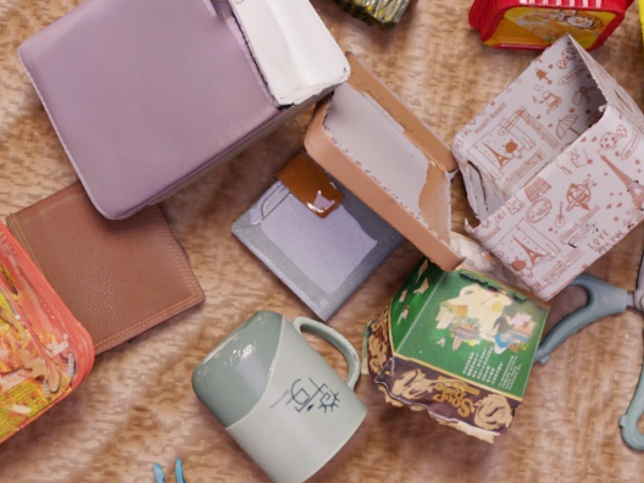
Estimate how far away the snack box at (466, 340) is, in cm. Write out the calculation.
Edge pixels: (367, 324), (526, 387)
Actual span ≈ 12.3 cm
Span in the image = √((526 - 367)² + (387 - 324)²) = 171 px
Focal length ≈ 1120 px
Depth = focal length · actual span / span in the image = 1120 · 12.3 / 171 = 80.6 cm
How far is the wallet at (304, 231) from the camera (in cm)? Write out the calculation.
Edge pixels: (264, 192), (363, 283)
Actual span ≈ 10.2 cm
Span in the image = √((363 - 264)² + (283 - 192)²) = 134 px
Depth = focal length · actual span / span in the image = 1120 · 10.2 / 134 = 85.3 cm
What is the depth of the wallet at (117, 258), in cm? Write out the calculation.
Edge pixels: (67, 186), (144, 332)
Actual span ≈ 12.0 cm
Span in the image = √((144 - 67)² + (332 - 186)²) = 165 px
Depth = focal length · actual span / span in the image = 1120 · 12.0 / 165 = 81.5 cm
